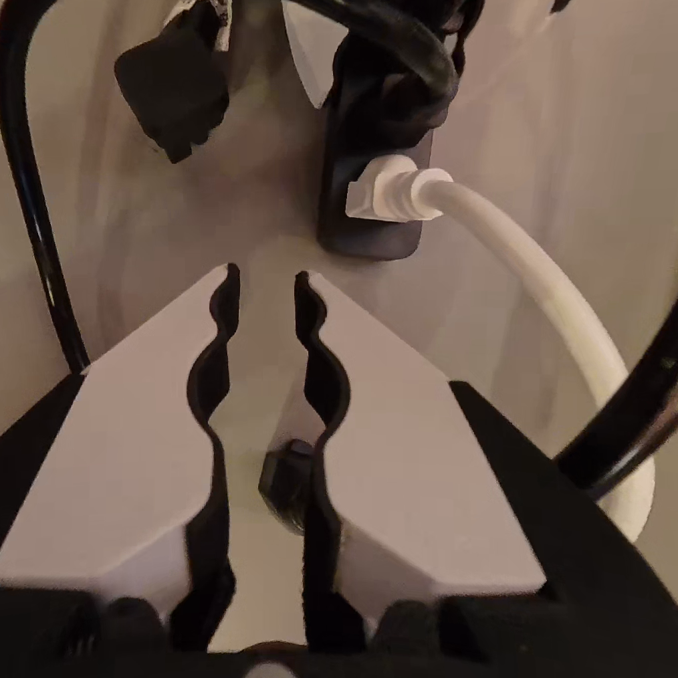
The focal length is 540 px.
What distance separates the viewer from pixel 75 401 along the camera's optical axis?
8.4 cm

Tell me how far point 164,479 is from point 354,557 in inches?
1.09

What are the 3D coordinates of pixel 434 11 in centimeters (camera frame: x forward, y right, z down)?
(16.6, 2.7, -9.9)

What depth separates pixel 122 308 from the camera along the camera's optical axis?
22.4 cm

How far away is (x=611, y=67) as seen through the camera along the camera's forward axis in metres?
0.247

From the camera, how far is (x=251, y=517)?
244 millimetres

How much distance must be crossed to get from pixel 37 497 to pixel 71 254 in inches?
6.96

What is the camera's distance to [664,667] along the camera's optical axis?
0.062m

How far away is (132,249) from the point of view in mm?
221

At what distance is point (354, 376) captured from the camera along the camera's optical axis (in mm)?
97

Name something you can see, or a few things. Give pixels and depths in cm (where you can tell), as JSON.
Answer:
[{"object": "black cords", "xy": [15, 75]}, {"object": "strip", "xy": [369, 235], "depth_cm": 22.2}]

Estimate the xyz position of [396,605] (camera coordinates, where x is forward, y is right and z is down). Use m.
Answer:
(0.063, 0.006, 0.030)

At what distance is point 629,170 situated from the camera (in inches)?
10.01
